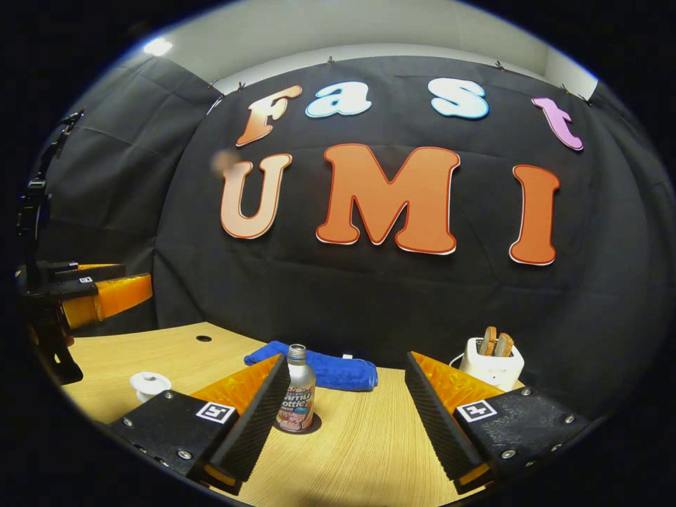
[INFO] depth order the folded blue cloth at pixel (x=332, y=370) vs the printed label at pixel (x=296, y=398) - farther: the folded blue cloth
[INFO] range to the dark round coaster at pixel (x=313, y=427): 0.239 m
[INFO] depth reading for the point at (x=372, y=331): 0.482 m
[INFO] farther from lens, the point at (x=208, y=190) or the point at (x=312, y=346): the point at (x=208, y=190)
